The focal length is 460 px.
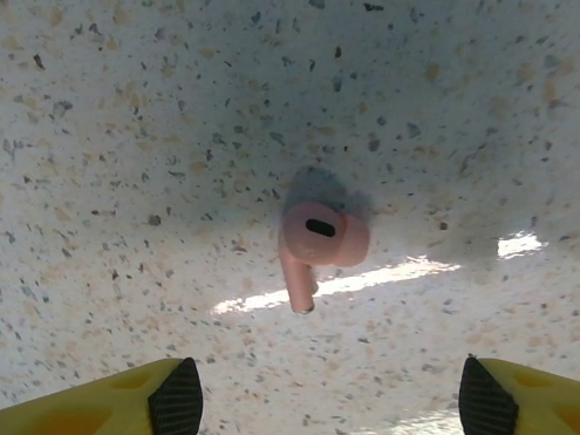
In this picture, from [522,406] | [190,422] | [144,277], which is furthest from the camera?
[144,277]

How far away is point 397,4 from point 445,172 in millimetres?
40

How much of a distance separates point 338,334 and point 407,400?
30 millimetres

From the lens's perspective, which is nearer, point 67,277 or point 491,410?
point 491,410

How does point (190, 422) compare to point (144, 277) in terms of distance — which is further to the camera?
point (144, 277)

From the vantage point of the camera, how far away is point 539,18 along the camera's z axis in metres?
0.09

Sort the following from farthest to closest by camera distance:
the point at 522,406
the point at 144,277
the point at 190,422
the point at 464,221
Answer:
the point at 144,277 > the point at 464,221 > the point at 190,422 > the point at 522,406

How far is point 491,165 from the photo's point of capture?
4.16 inches

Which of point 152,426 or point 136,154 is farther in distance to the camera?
point 136,154

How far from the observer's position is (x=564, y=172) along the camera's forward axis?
103 mm

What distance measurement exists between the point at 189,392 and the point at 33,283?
0.08 metres

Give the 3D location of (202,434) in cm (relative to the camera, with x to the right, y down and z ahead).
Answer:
(-2.9, 7.1, 15.4)

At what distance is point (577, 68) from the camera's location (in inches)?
3.74

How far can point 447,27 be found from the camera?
0.10 m

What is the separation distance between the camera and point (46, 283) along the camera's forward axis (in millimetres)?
142

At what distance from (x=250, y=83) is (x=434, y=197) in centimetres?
5.2

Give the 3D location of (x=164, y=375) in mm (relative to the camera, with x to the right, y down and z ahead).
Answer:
(-22, 28, 82)

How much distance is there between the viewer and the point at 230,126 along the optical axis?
0.11 m

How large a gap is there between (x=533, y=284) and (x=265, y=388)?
8.3 cm

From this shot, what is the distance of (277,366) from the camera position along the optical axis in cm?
13.8

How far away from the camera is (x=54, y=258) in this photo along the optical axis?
0.14 metres

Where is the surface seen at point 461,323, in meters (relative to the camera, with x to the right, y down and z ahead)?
(0.047, 0.029, 0.122)
